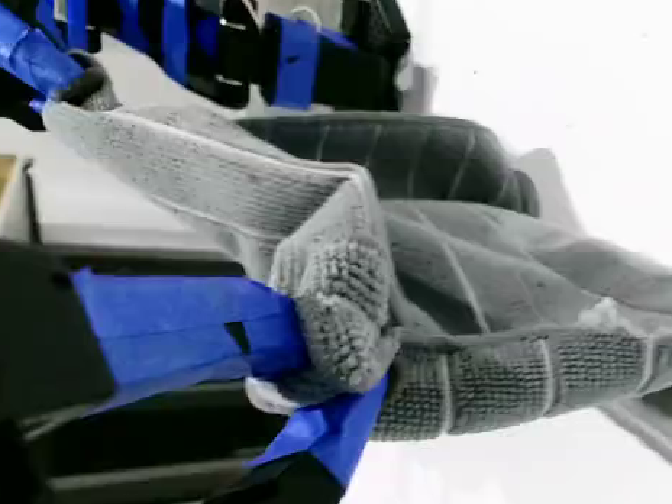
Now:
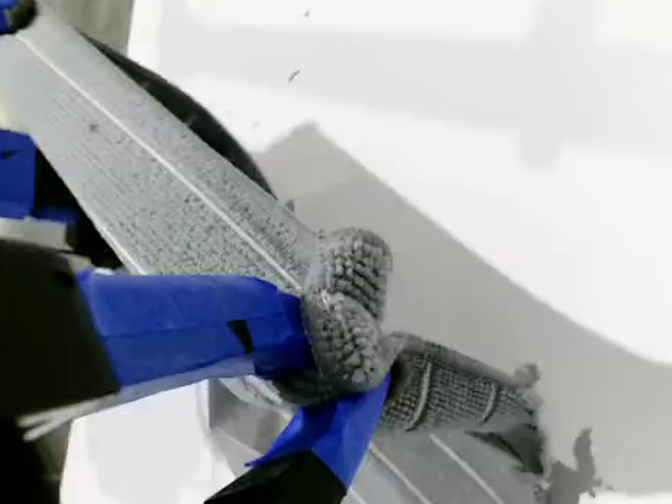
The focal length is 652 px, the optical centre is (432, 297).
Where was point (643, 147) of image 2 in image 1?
out of view
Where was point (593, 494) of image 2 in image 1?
out of view
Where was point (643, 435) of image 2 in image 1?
out of view
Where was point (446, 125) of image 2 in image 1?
out of view
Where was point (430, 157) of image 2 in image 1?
out of view
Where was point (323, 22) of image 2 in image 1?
out of view
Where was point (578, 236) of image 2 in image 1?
out of view
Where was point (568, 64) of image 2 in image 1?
out of view
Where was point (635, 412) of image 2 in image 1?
out of view
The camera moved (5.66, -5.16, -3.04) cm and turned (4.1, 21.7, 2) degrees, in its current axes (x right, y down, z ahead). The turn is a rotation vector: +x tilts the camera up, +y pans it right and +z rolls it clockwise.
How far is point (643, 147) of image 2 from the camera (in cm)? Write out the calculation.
Match in image 1: out of view, so can't triangulate
Estimated depth ≈ 20.0 cm
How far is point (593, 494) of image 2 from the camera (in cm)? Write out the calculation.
Match in image 1: out of view, so can't triangulate
Estimated depth ≈ 21.2 cm
